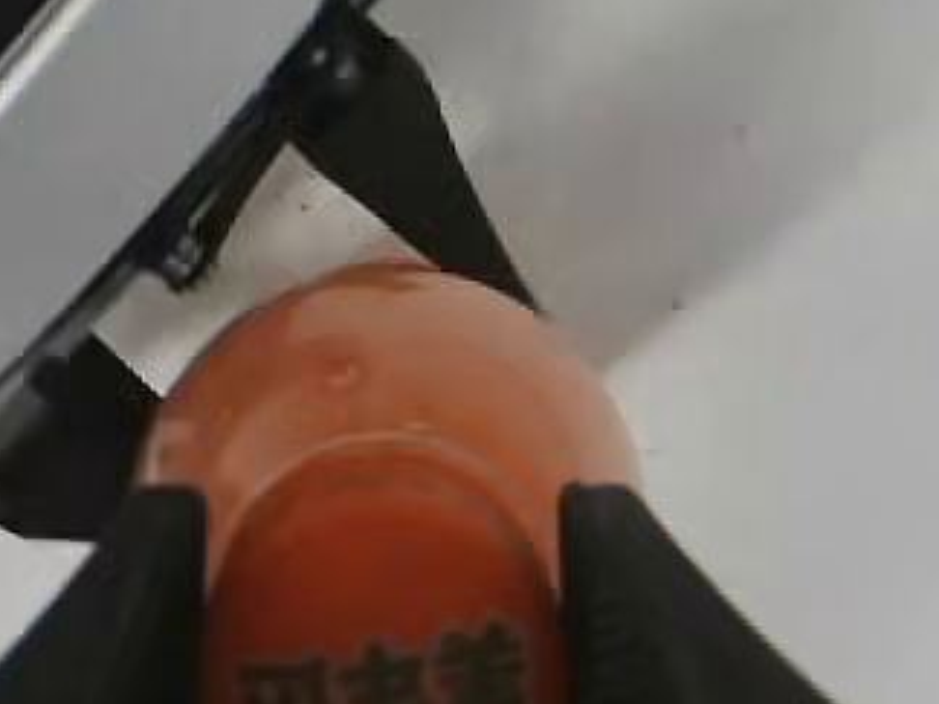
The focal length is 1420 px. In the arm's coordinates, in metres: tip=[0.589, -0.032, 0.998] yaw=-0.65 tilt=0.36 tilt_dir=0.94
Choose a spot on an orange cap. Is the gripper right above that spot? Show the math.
Orange cap: at (381, 673)
Going straight down, the gripper lands at: (387, 601)
Error right in the picture ≈ 0.000 m
Error up in the picture ≈ 0.000 m
Picture right, in the arm's axes = (cos(yaw), sin(yaw)) = (cos(-0.65), sin(-0.65)) = (0.796, -0.605)
Picture up, in the arm's axes = (-sin(yaw), cos(yaw)) = (0.605, 0.796)
Move = error right × picture right + error up × picture up = 0.000 × (0.796, -0.605) + 0.000 × (0.605, 0.796) = (0.000, 0.000) m
New position = tip + move = (0.589, -0.032) + (0.000, 0.000) = (0.589, -0.032) m
Length of the move = √(0.000² + 0.000²) = 0.000 m
Lined up (within 0.02 m)? 0.000 < 0.02, so yes
